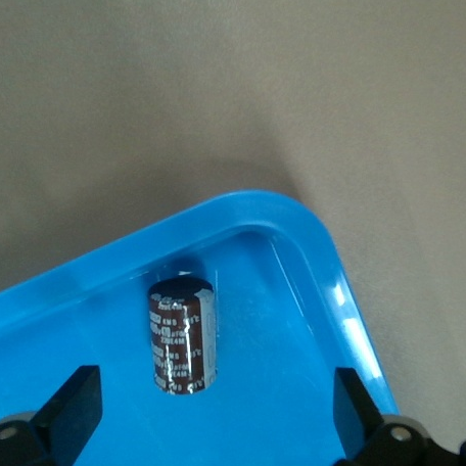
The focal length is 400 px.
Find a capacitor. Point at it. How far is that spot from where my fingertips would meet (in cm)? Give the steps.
Where the fingertips would meet: pixel (217, 389), depth ~ 16.4 cm
Capacitor: pixel (183, 336), depth ~ 16.8 cm
Forward = object depth - fingertip depth = 16.8 - 16.4 = 0.4 cm
Right of the fingertips ~ -1.5 cm
Down from the fingertips ~ -2.1 cm
Straight-line distance = sqrt(forward**2 + right**2 + down**2) = sqrt(0.4**2 + (-1.5)**2 + (-2.1)**2) = 2.6 cm
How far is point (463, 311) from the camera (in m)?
0.201
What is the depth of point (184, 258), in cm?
18.8
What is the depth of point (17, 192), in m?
0.180
